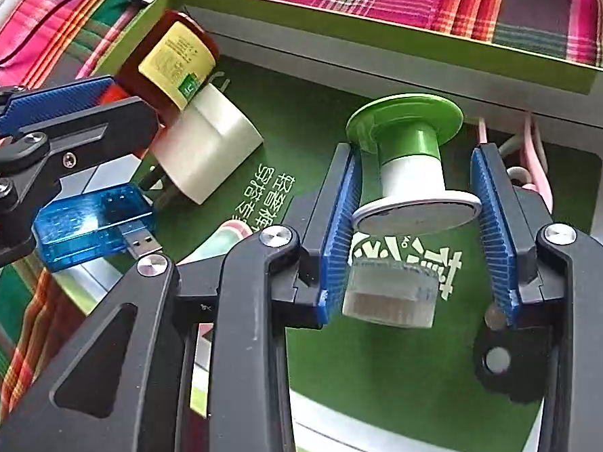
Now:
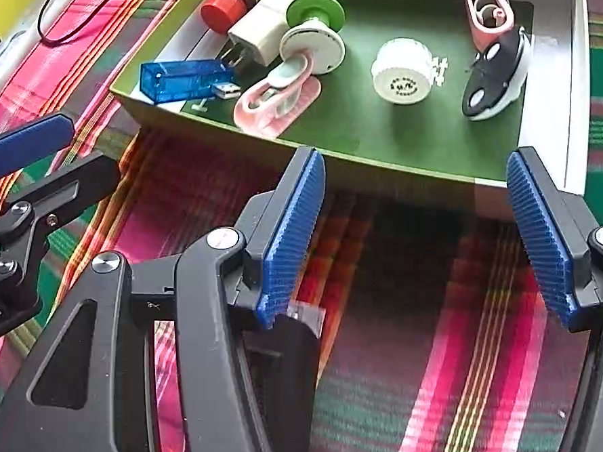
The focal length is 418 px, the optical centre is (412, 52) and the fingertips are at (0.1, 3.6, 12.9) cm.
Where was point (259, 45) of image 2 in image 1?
[185, 182]
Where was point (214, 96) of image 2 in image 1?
[125, 251]
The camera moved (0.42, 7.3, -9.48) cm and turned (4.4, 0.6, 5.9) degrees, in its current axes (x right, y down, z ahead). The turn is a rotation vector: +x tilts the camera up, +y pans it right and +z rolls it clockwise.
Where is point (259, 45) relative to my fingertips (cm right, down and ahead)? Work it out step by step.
Match in image 1: (185, 182)
Lens distortion: too large to triangulate
Depth ≈ 22.3 cm
Right of the camera ≈ -8.6 cm
Down from the camera ≈ -0.4 cm
Offset = (right, down, depth) − fingertips = (-8.6, -0.4, 22.3) − (0.1, 3.6, 12.9) = (-8.7, -4.0, 9.4) cm
Is that point where the fingertips would close? no
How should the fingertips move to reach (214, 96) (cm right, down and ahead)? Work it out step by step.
Match in image 1: (125, 251)
Lens distortion: too large to triangulate
Depth ≈ 21.2 cm
Right of the camera ≈ -11.0 cm
Down from the camera ≈ 2.4 cm
Offset = (right, down, depth) − fingertips = (-11.0, 2.4, 21.2) − (0.1, 3.6, 12.9) = (-11.1, -1.2, 8.3) cm
Is that point where the fingertips would close? no
